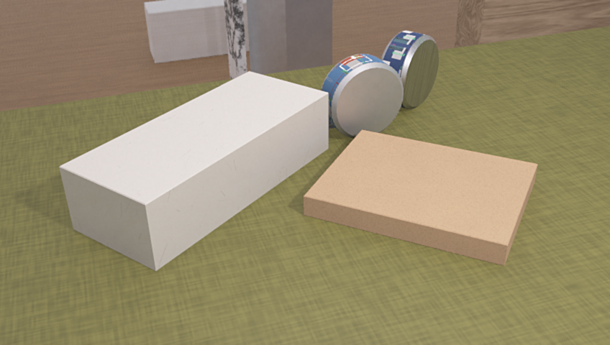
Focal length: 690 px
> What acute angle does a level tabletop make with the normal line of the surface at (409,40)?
Roughly 73°
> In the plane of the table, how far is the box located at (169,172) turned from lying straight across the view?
Roughly 54°
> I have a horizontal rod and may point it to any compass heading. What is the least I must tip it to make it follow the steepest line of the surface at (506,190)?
Roughly 0°
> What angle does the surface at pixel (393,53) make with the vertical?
Roughly 43°
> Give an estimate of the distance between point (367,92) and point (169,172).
Roughly 0.241 m
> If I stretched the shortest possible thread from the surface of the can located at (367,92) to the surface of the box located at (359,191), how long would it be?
Roughly 0.011 m
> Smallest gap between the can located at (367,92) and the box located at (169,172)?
Roughly 0.006 m
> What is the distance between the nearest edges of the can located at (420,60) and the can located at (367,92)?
Roughly 0.006 m
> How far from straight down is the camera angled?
Roughly 59°
